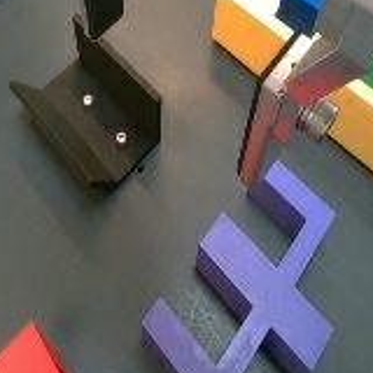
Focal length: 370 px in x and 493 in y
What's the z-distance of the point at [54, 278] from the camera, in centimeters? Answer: It's roughly 29.5 centimeters from the lens.
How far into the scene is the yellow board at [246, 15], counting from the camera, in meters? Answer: It's roughly 0.365 meters from the lens.
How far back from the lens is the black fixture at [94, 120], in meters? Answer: Somewhere near 0.353 meters.
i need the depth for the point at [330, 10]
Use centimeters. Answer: It's 9.8 centimeters away.
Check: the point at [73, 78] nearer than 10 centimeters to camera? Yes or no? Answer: No.
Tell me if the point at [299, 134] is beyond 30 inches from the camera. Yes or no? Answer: No.
